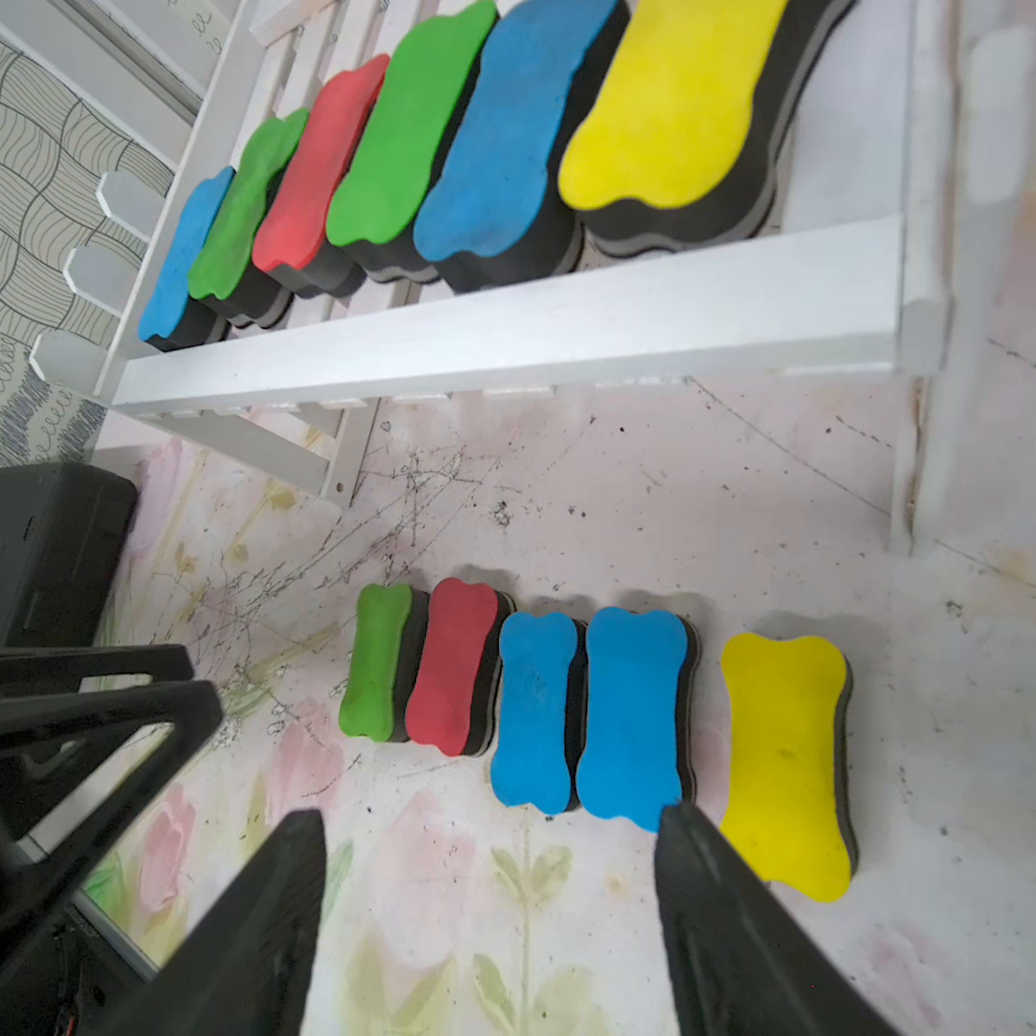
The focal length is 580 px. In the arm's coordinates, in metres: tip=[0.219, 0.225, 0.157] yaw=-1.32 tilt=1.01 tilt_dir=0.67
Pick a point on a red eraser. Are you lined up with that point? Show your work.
Red eraser: at (293, 228)
Spot straight below the gripper: (710, 812)
Gap right in the picture ~ -0.063 m
Gap up in the picture ~ 0.152 m
Picture right, in the arm's axes = (cos(yaw), sin(yaw)) = (cos(-1.32), sin(-1.32)) = (0.248, -0.969)
Picture up, in the arm's axes = (-sin(yaw), cos(yaw)) = (0.969, 0.248)
Move = gap right * picture right + gap up * picture up = -0.063 * (0.248, -0.969) + 0.152 * (0.969, 0.248) = (0.132, 0.099) m
Target = tip + move = (0.219, 0.225) + (0.132, 0.099) = (0.351, 0.324) m
Length of the move = sqrt(0.132**2 + 0.099**2) = 0.165 m
Lined up (within 0.02 m)? 0.165 >= 0.02, so no
